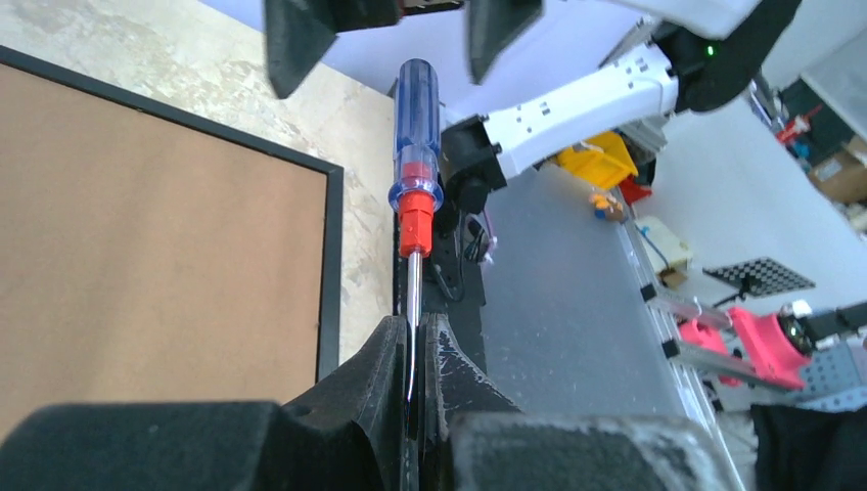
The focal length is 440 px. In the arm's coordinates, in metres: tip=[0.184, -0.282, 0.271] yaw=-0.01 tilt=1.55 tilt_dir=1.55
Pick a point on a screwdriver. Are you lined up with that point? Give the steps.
Screwdriver: at (413, 193)
Spot straight below the gripper: (250, 482)
Offset right in the picture ≈ -0.012 m (measured parallel to the ground, though from here the point appears right of the landing spot)
Offset up in the picture ≈ 0.043 m
Picture right, in the arm's axes = (cos(yaw), sin(yaw)) = (cos(-0.01), sin(-0.01)) = (1.000, -0.010)
Picture up, in the arm's axes = (-sin(yaw), cos(yaw)) = (0.010, 1.000)
Move = offset right * picture right + offset up * picture up = -0.012 * (1.000, -0.010) + 0.043 * (0.010, 1.000) = (-0.012, 0.043) m
New position = tip + move = (0.184, -0.282) + (-0.012, 0.043) = (0.172, -0.239) m
Length of the move = sqrt((-0.012)^2 + 0.043^2) = 0.045 m
Lined up (within 0.02 m)? 0.045 >= 0.02, so no
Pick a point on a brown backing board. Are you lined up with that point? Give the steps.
Brown backing board: at (170, 227)
Spot straight below the gripper: (250, 482)
Offset right in the picture ≈ -0.120 m
Offset up in the picture ≈ 0.187 m
Picture right, in the arm's axes = (cos(yaw), sin(yaw)) = (cos(-0.01), sin(-0.01)) = (1.000, -0.010)
Picture up, in the arm's axes = (-sin(yaw), cos(yaw)) = (0.010, 1.000)
Move = offset right * picture right + offset up * picture up = -0.120 * (1.000, -0.010) + 0.187 * (0.010, 1.000) = (-0.118, 0.188) m
New position = tip + move = (0.184, -0.282) + (-0.118, 0.188) = (0.066, -0.094) m
Length of the move = sqrt((-0.118)^2 + 0.188^2) = 0.222 m
Lined up (within 0.02 m)? 0.222 >= 0.02, so no
